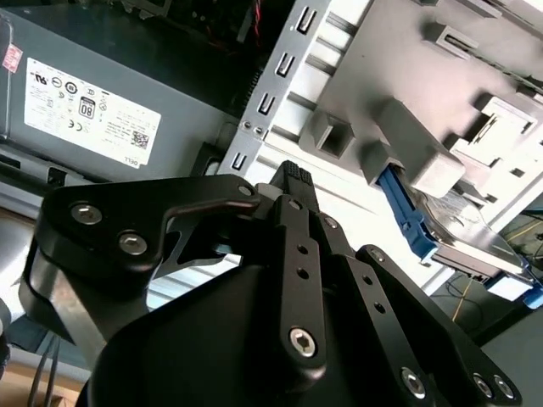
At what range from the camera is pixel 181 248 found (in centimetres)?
10.0

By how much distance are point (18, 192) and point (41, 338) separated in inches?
81.79

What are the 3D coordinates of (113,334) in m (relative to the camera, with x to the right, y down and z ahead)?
(-0.030, 0.025, 0.063)

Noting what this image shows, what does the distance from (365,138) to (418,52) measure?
95mm

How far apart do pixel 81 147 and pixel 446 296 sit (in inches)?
69.79

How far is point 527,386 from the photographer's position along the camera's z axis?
1548 mm

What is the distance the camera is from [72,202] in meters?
0.07

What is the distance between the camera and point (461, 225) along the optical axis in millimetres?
278

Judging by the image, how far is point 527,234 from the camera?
1400 millimetres

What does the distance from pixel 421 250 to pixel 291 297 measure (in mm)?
200

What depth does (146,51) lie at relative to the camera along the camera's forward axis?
0.724 ft

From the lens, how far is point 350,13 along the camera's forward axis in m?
0.30

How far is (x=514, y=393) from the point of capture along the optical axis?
0.263ft

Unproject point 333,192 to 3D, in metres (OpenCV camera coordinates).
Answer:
(0.077, -0.011, 0.405)

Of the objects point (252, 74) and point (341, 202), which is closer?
point (252, 74)

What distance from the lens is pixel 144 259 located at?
0.07 meters

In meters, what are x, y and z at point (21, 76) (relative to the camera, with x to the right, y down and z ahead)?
(-0.143, -0.072, 0.191)

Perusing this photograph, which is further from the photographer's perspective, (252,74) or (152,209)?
(252,74)

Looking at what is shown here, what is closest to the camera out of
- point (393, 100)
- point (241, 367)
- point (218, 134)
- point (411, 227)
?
point (241, 367)

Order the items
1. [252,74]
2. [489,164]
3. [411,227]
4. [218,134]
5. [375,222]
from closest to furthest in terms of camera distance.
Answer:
1. [218,134]
2. [411,227]
3. [252,74]
4. [489,164]
5. [375,222]

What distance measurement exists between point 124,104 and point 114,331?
167 millimetres

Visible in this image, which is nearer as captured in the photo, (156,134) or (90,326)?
(90,326)

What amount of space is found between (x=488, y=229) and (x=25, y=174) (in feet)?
1.20
